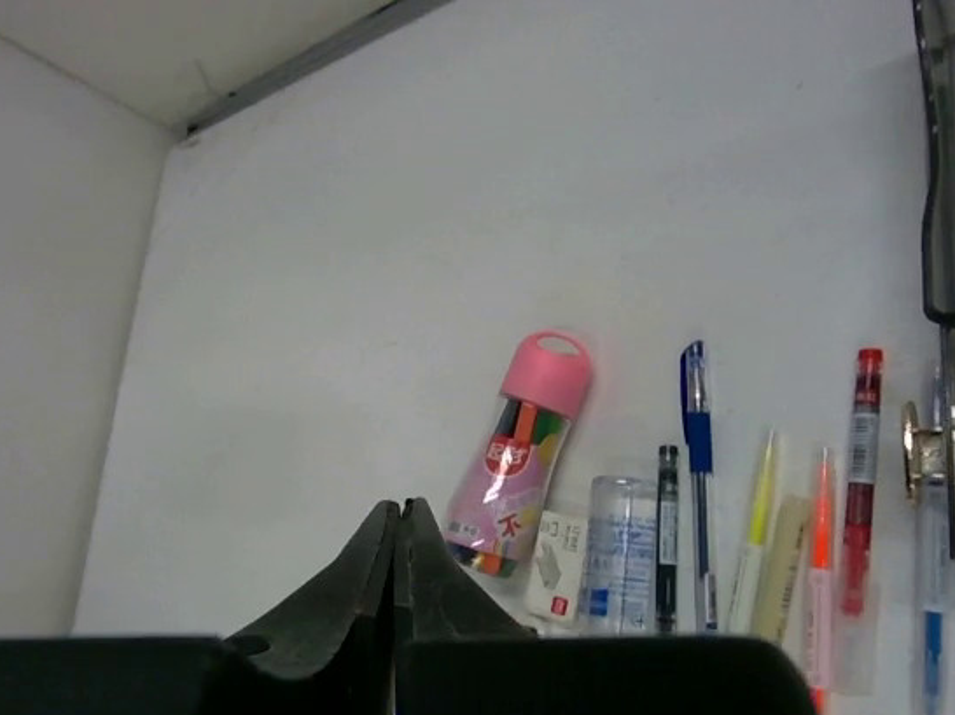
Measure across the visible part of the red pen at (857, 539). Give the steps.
Real size ≈ 14.2 cm
Edges: (852, 693), (864, 349)
Size in the image = √((864 − 852)² + (693 − 349)²) = 344 px
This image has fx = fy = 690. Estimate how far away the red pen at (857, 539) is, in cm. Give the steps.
Depth = focal length × real size / size in the image = 690 × 14.2 / 344 = 28.5 cm
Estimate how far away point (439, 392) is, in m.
0.444
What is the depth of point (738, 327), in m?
0.332
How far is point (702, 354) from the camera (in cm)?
33.7
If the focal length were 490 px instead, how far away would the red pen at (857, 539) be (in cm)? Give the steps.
Depth = focal length × real size / size in the image = 490 × 14.2 / 344 = 20.2 cm
